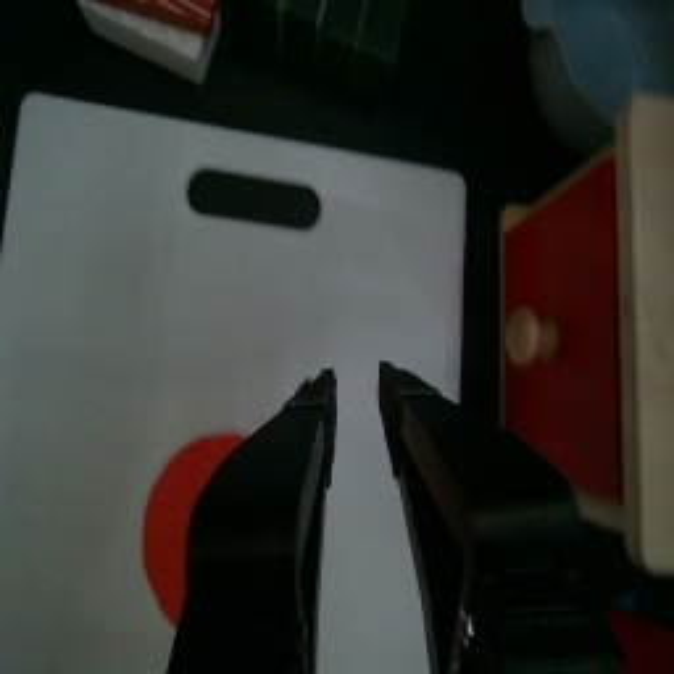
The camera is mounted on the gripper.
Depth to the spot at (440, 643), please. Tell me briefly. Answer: Depth: 0.098 meters.
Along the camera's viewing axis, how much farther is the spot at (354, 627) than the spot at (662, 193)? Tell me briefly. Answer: My estimate is 0.063 meters.
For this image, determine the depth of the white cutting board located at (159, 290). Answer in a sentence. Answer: The white cutting board located at (159, 290) sits about 0.259 meters away.
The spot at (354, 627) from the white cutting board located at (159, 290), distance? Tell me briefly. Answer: ~0.198 meters
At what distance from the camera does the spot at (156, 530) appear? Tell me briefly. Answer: That's 0.240 meters.
